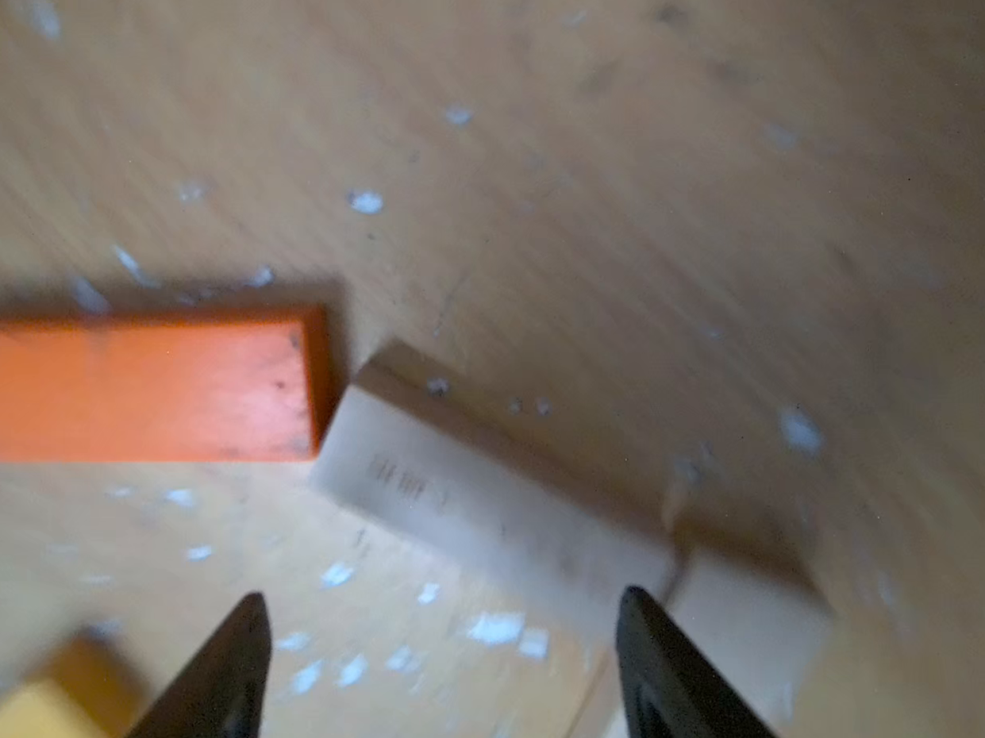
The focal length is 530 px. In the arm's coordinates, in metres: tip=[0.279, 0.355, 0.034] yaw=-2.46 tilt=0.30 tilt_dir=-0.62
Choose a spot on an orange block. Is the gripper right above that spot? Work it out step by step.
Orange block: pixel (125, 393)
Where the gripper would land: (435, 565)
Gap right in the image ≈ -0.062 m
Gap up in the image ≈ 0.033 m
Image right, in the arm's axes = (cos(yaw), sin(yaw)) = (cos(-2.46), sin(-2.46)) = (-0.777, -0.630)
Image up, in the arm's axes = (-sin(yaw), cos(yaw)) = (0.630, -0.777)
Move = gap right × image right + gap up × image up = -0.062 × (-0.777, -0.630) + 0.033 × (0.630, -0.777) = (0.069, 0.013) m
Target = tip + move = (0.279, 0.355) + (0.069, 0.013) = (0.348, 0.368) m
Distance to move = √(0.069² + 0.013²) = 0.070 m
Lined up (within 0.02 m)? 0.070 ≥ 0.02, so no
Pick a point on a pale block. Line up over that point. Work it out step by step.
Pale block: pixel (484, 504)
Where the gripper would land: (435, 565)
Gap right in the image ≈ 0.010 m
Gap up in the image ≈ 0.012 m
Image right, in the arm's axes = (cos(yaw), sin(yaw)) = (cos(-2.46), sin(-2.46)) = (-0.777, -0.630)
Image up, in the arm's axes = (-sin(yaw), cos(yaw)) = (0.630, -0.777)
Move = gap right × image right + gap up × image up = 0.010 × (-0.777, -0.630) + 0.012 × (0.630, -0.777) = (0.000, -0.016) m
Target = tip + move = (0.279, 0.355) + (0.000, -0.016) = (0.279, 0.339) m
Distance to move = √(0.000² + (-0.016)²) = 0.016 m
Lined up before moving (within 0.02 m)? 0.016 < 0.02, so yes
